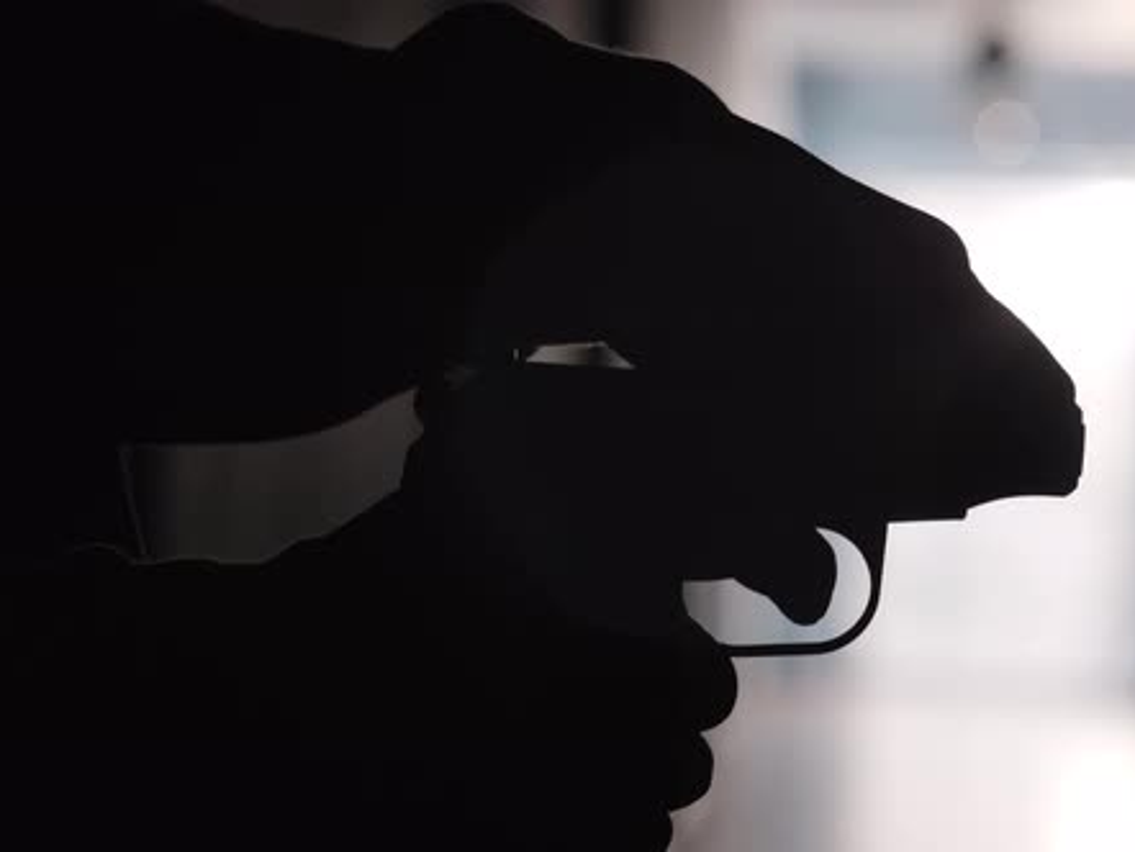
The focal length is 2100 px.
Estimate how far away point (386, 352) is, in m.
0.491
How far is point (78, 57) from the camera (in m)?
0.484
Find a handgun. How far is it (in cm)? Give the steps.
Position in the image: (738, 375)
Endpoints: (424, 396), (1056, 365)
Size in pixels = √((1056 - 424)² + (396 - 365)²) = 633 px
True size ≈ 14.8 cm
Depth = focal length × true size / size in pixels = 2100 × 14.8 / 633 = 49.1 cm
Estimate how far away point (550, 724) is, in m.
0.489
